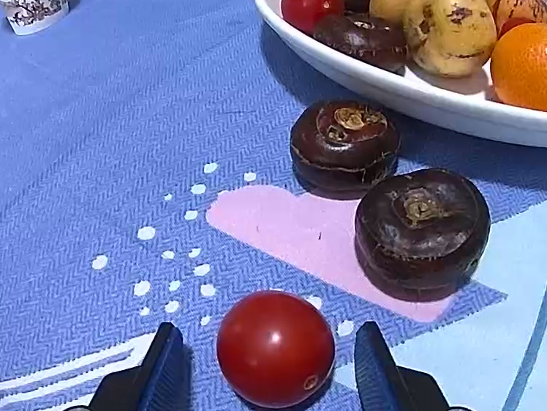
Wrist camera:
how wide would u say the red tomato at 273,346 is Answer: 3.0 cm
how far away is the red tomato at 273,346 from the white plate at 456,105 Answer: 9.9 cm or so.
